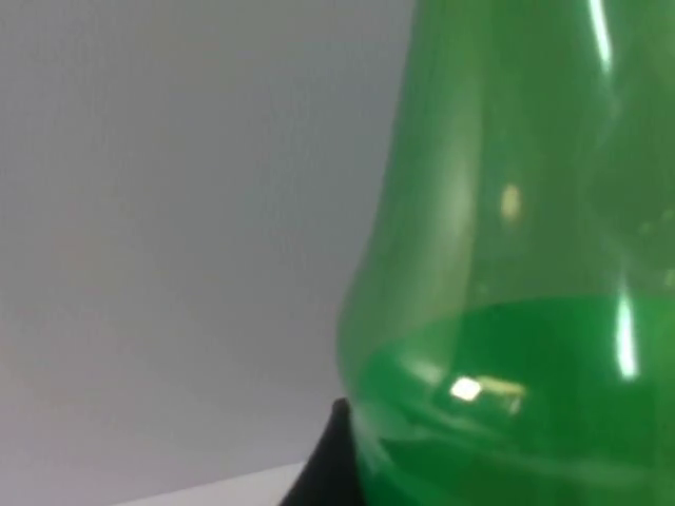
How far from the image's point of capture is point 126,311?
0.913 ft

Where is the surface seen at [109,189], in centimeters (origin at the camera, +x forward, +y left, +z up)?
(26.0, 9.3, 3.0)

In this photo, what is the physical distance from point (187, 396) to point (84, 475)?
5.9 centimetres

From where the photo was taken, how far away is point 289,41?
0.255 m

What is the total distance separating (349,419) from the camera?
4.13 inches

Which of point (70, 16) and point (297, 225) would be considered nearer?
point (70, 16)

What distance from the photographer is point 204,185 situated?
10.53 inches

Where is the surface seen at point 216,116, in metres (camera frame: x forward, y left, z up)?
(0.259, 0.050, 0.059)

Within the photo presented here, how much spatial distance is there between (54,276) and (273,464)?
135mm

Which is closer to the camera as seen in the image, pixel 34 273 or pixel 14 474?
pixel 34 273

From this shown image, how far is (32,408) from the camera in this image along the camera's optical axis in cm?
28.3

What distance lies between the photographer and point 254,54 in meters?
0.255

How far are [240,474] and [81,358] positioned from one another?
95mm

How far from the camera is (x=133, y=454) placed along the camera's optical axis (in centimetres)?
30.1

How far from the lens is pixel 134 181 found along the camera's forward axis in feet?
0.857

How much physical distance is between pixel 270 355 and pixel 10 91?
0.151m
